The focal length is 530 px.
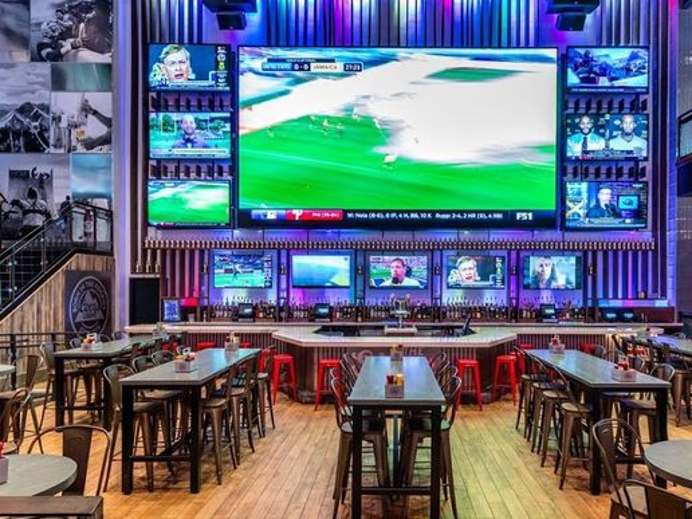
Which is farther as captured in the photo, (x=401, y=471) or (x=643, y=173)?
(x=643, y=173)

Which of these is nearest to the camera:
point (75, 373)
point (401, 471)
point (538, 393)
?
point (401, 471)

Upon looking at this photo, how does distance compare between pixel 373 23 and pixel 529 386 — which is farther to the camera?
pixel 373 23

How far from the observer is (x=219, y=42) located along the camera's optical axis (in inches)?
414

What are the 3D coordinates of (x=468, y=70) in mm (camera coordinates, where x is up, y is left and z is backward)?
(3507, -2300, -9772)

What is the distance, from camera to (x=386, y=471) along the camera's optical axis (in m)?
4.03

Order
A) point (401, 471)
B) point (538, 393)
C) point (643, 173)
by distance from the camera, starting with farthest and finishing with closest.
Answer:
1. point (643, 173)
2. point (538, 393)
3. point (401, 471)

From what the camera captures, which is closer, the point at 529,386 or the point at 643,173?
the point at 529,386

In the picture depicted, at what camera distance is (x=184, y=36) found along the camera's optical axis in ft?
34.7

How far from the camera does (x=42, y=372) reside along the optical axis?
8942 mm

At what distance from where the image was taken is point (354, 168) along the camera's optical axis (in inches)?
392

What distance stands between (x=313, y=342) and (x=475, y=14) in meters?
7.00

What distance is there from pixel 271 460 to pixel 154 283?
234 inches

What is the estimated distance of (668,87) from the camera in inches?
383

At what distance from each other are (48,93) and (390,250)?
7.70 m

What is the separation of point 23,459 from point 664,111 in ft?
36.1

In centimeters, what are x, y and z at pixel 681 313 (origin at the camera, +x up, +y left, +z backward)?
(-103, -644, -952)

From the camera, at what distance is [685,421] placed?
6.26m

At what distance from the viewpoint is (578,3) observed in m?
8.76

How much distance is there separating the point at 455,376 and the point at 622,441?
249cm

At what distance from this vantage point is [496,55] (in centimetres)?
969

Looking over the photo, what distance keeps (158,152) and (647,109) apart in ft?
29.7

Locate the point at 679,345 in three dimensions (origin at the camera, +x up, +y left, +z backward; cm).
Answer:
(-113, -441, -656)
